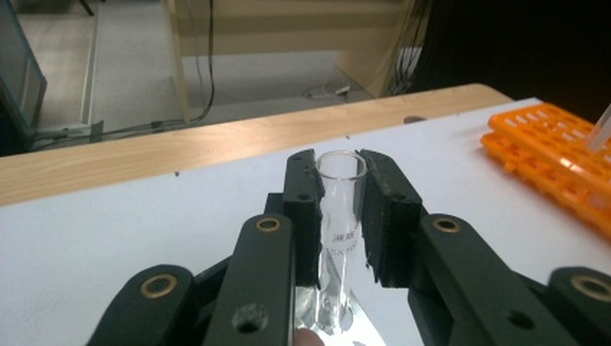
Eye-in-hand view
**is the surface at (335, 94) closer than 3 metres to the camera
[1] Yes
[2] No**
1

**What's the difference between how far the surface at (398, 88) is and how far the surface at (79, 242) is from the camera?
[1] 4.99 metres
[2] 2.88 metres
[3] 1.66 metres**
3

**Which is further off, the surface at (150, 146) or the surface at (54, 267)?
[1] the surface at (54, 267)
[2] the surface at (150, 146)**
2

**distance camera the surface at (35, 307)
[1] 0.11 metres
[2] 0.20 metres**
2

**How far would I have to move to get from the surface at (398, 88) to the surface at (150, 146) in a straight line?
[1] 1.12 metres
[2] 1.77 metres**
2

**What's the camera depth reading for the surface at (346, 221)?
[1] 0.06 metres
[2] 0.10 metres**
2

